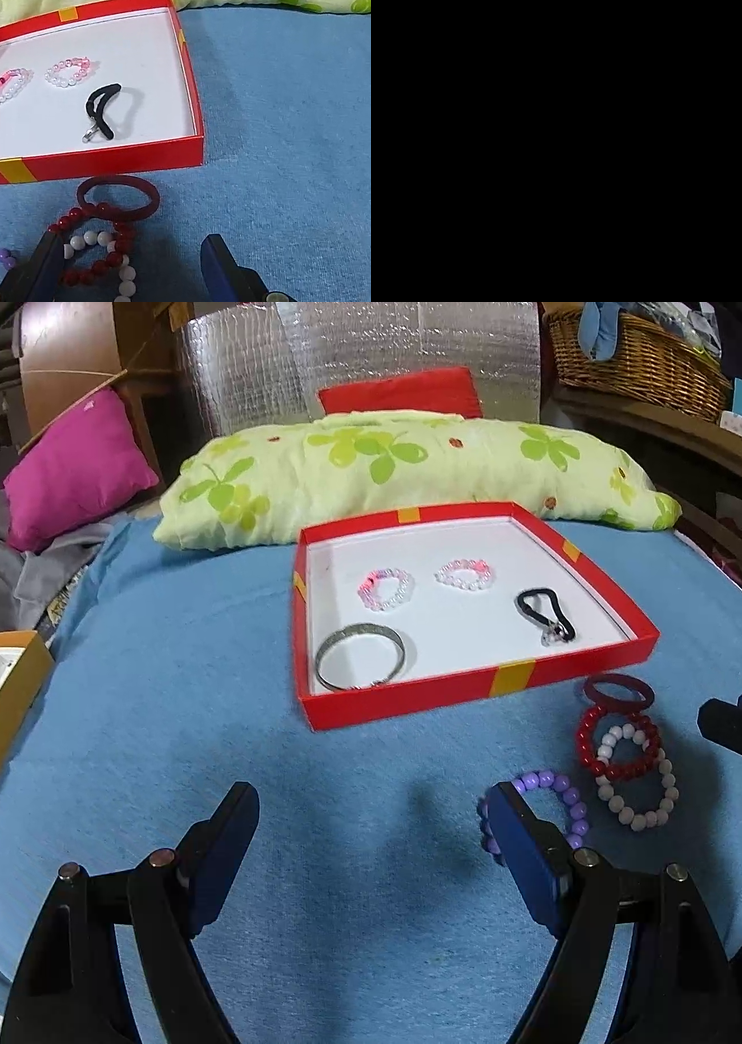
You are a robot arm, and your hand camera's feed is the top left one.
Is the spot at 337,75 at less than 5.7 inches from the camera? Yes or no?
No
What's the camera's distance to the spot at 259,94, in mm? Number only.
278
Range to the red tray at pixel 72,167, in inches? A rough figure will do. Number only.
8
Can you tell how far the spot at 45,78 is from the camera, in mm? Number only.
301
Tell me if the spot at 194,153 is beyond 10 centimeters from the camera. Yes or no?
Yes
